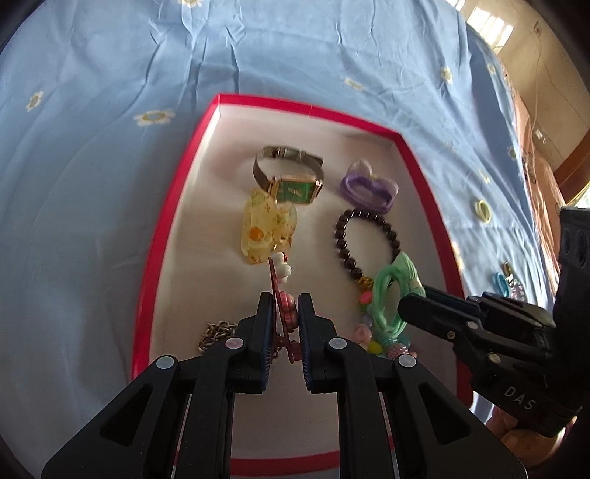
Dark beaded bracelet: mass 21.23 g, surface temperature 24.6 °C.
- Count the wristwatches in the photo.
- There is one wristwatch.
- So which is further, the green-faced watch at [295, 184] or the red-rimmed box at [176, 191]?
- the green-faced watch
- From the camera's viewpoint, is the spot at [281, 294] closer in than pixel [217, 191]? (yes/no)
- yes
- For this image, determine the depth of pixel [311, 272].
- 14.8 cm
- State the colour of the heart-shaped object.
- The heart-shaped object is purple.
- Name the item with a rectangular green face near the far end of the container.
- It is a wristwatch.
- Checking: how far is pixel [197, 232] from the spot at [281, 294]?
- 7.1 cm
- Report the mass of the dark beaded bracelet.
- 21.23 g
